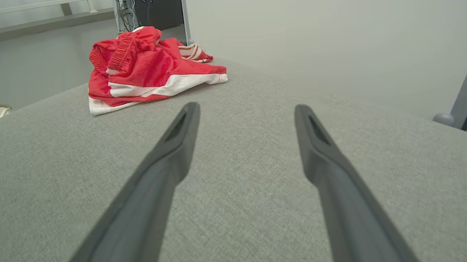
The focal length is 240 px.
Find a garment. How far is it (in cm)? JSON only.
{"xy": [144, 72], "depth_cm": 37.1}
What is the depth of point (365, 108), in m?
0.36
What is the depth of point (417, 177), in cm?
22.8
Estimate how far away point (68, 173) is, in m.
0.26
